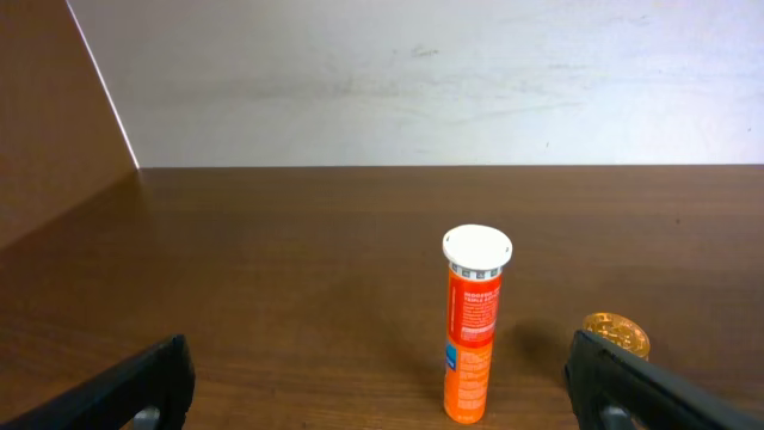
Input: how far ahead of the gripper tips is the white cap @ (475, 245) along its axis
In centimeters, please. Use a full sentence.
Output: Depth-wise, along the approach, the white cap @ (475, 245) lies in front of the fingers by 9 cm.
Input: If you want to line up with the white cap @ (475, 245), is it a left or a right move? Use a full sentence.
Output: Relative to my fingers, the white cap @ (475, 245) is on my right.
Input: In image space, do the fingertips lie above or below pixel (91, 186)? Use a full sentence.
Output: The fingertips appear below pixel (91, 186) in the picture.
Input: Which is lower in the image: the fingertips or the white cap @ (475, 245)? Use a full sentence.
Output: The fingertips are lower in the image.
